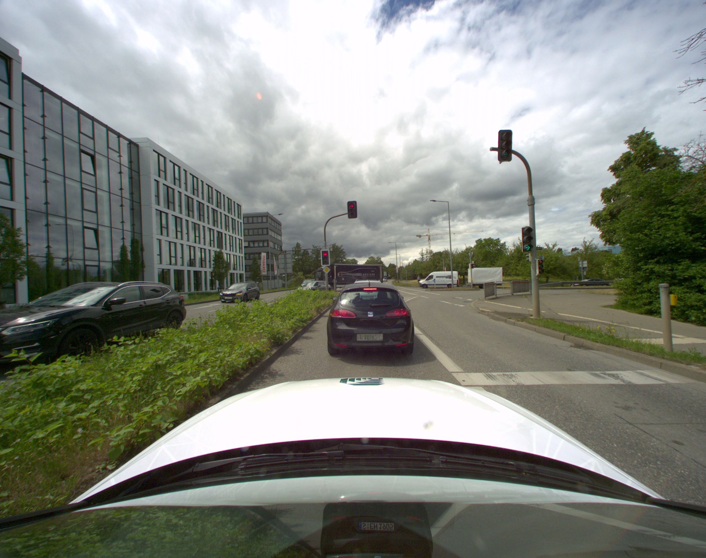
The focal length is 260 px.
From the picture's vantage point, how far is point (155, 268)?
30841 mm

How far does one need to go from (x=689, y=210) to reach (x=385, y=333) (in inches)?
429

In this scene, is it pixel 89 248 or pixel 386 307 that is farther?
pixel 89 248

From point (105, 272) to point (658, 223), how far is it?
130ft

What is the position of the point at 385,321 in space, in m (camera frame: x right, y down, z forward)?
(0.51, 0.81, 4.89)

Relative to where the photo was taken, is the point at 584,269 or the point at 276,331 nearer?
the point at 276,331

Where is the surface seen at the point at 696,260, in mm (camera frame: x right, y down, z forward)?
(11074, -548, 8642)

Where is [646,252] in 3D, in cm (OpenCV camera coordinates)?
(1079, -91, 988)

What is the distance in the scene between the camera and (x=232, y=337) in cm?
513

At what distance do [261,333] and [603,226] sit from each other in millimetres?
24742

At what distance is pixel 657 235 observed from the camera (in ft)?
32.0

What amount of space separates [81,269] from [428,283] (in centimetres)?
4116

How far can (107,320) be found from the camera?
19.3 ft

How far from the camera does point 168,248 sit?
33.5 meters

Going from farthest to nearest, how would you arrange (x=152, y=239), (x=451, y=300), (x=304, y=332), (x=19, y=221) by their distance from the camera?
1. (x=152, y=239)
2. (x=19, y=221)
3. (x=451, y=300)
4. (x=304, y=332)

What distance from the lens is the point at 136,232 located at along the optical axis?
30673 mm

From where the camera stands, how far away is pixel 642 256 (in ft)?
33.4

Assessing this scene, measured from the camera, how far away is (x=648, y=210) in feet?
32.4

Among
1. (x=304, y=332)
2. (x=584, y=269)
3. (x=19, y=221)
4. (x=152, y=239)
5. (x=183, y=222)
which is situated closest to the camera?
(x=304, y=332)

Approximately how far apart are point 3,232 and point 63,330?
16304 mm

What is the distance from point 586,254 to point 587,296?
39.1 meters

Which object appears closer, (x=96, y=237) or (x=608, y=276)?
(x=608, y=276)

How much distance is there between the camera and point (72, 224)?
76.8ft
